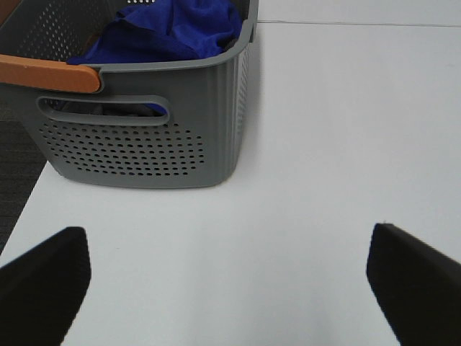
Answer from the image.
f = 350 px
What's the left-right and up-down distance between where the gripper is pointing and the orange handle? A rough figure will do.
15 cm left; 3 cm up.
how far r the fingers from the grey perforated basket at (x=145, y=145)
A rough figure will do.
About 26 cm.
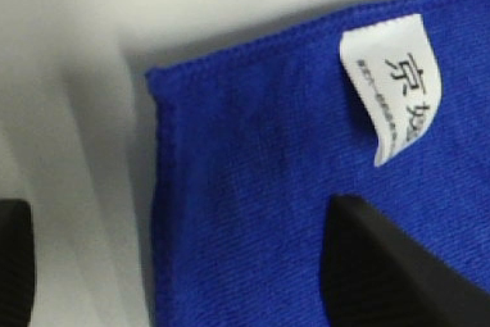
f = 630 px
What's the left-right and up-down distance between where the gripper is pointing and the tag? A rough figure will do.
5 cm right; 2 cm up.
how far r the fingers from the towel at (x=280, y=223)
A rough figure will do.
About 4 cm.
